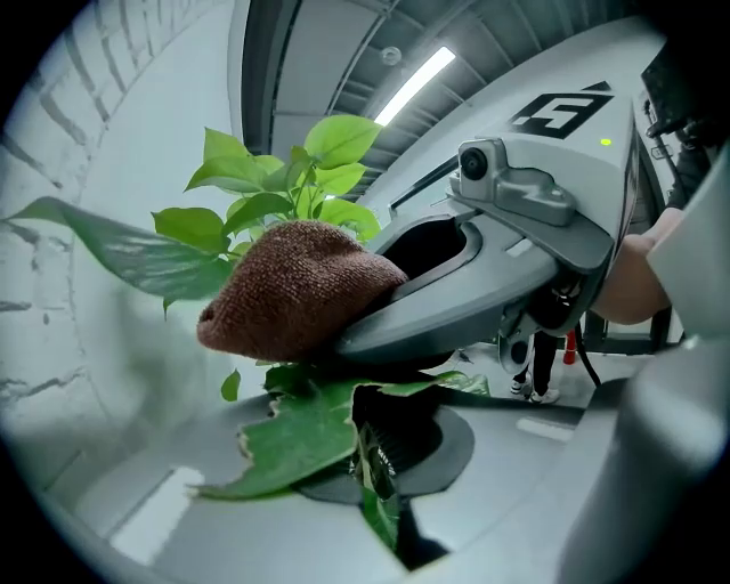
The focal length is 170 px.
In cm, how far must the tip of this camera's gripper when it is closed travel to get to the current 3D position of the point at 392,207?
390.8

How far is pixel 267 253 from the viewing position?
6.2 cm

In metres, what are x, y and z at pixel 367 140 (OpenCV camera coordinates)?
(0.007, -0.300, 0.289)

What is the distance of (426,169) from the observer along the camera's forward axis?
8.189 ft

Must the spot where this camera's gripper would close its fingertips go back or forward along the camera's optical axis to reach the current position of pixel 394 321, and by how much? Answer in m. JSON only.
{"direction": "back", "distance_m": 0.032}

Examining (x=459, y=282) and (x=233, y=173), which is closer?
(x=459, y=282)

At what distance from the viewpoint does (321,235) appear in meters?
0.077

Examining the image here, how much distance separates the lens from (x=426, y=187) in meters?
2.710

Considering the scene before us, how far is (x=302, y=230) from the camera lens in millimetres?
71

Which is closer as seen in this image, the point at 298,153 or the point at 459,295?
the point at 459,295

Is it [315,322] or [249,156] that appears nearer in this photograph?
[315,322]

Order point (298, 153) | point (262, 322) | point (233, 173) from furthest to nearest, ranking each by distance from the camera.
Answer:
point (298, 153) → point (233, 173) → point (262, 322)

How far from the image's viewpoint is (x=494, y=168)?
79mm

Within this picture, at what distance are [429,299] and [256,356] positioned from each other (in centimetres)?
8.2

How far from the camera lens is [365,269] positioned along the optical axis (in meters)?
0.084

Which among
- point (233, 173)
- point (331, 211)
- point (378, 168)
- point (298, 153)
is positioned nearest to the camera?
point (233, 173)

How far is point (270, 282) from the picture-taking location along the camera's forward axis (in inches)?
2.39

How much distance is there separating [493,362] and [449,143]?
10.126 ft

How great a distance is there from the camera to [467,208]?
103 mm

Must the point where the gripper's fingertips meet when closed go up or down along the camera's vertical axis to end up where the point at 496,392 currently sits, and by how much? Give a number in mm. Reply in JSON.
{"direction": "down", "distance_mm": 975}

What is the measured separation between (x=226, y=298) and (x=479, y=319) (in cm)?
10.1

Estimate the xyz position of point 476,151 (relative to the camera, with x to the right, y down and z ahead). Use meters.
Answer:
(0.072, -0.088, 0.082)

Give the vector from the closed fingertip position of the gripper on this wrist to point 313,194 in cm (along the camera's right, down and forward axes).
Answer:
(-13.8, -29.1, 28.8)

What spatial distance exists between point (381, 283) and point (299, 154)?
13.49 inches

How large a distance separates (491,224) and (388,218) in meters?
3.917

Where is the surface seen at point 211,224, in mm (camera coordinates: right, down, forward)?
(-237, -99, 206)

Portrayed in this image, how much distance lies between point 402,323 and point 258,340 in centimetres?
6.1
